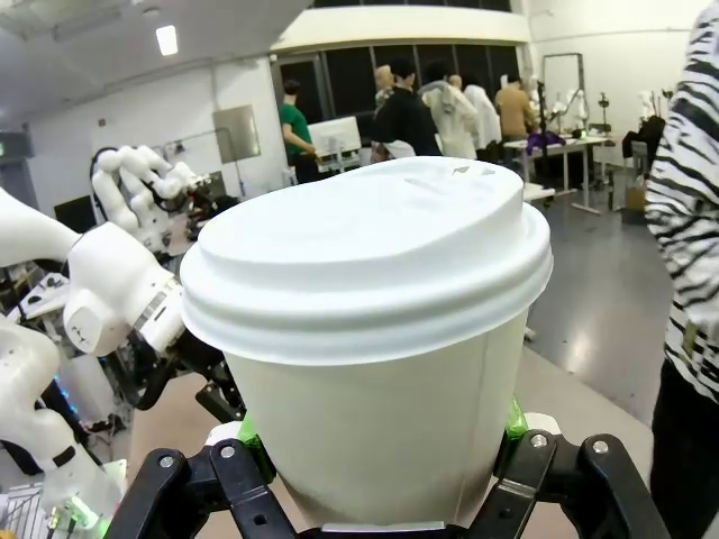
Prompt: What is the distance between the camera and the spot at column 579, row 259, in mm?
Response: approximately 3090 mm

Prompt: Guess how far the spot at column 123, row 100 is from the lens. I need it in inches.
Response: approximately 196.7 in

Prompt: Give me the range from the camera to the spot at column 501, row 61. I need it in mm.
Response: approximately 6298 mm

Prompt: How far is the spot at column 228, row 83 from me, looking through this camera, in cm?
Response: approximately 553.5 cm

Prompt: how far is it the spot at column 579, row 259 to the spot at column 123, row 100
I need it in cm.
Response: approximately 622.8 cm

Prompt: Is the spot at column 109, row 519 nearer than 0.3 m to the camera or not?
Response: no

